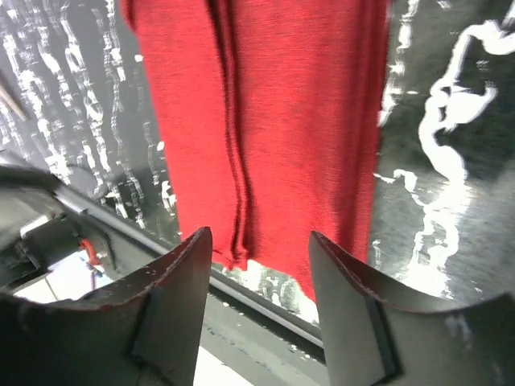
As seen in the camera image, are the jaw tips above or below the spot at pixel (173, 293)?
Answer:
Above.
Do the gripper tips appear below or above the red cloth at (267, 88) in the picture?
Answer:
Below.
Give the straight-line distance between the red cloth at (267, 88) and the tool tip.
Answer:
9.3 centimeters.
